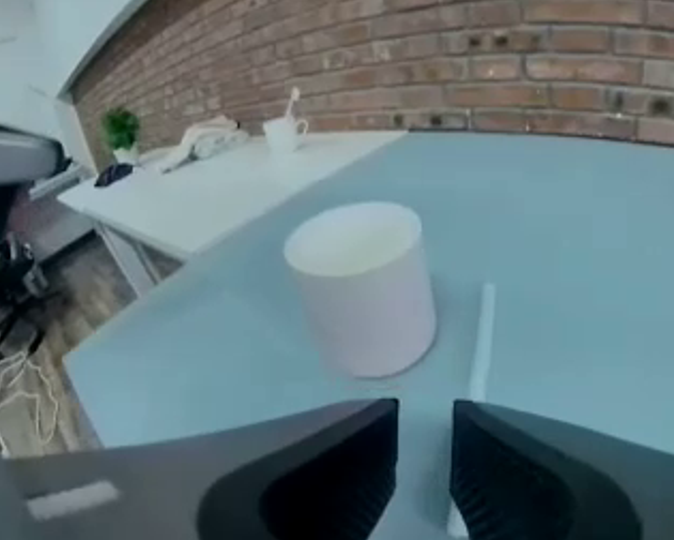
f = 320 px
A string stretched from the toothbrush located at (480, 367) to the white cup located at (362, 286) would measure 0.091 meters.
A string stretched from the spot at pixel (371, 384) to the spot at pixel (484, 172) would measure 0.375 meters.
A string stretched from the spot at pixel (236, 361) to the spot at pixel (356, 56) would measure 0.774 meters.
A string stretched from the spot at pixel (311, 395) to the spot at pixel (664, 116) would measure 0.723 meters.
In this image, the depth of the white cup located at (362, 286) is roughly 0.165 meters.
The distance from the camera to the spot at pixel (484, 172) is 0.431 meters.
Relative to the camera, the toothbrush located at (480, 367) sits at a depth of 0.181 meters.
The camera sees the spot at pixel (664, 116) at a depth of 0.361 meters.
